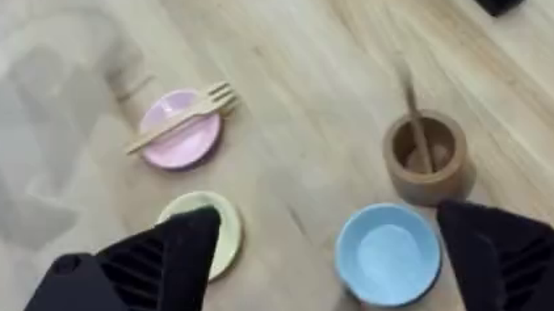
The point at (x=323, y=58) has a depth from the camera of 44.7cm.
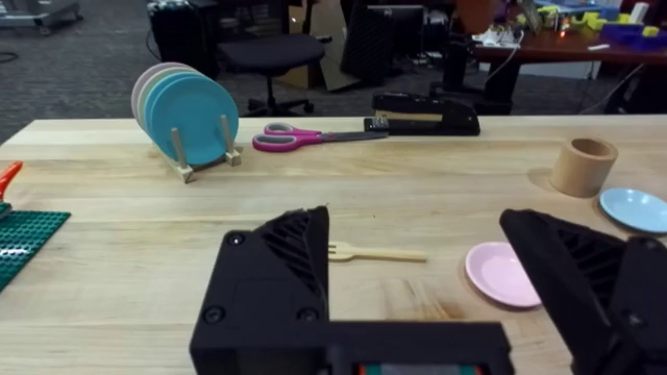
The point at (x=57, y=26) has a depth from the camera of 427.1cm.
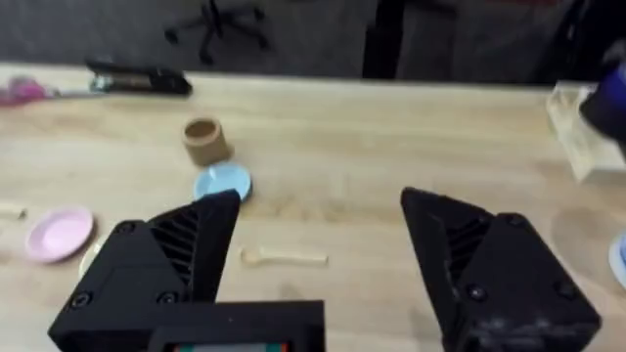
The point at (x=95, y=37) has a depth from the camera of 231.3cm.
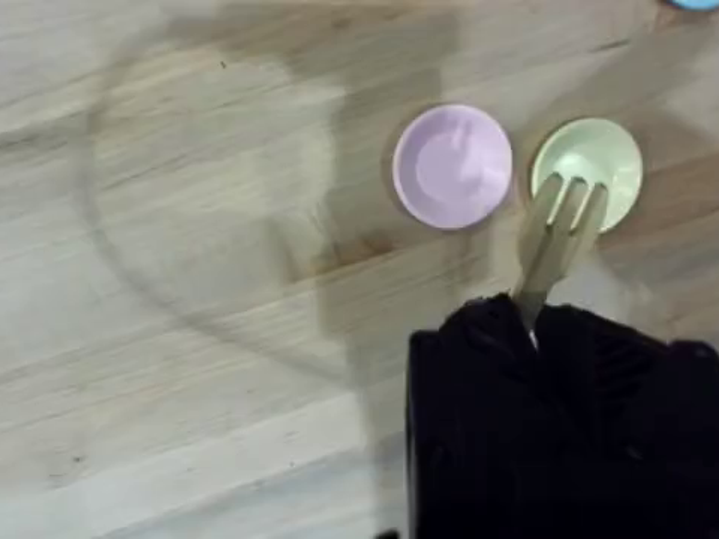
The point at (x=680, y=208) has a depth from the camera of 38.3cm.
